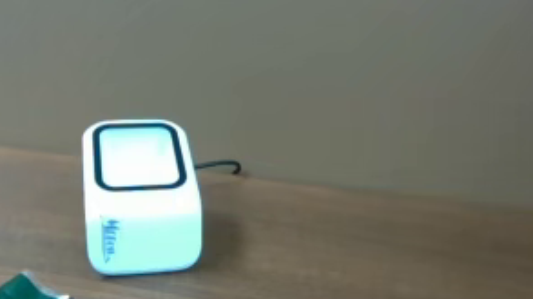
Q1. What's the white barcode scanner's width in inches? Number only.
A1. 3.4

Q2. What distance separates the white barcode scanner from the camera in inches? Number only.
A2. 17.6

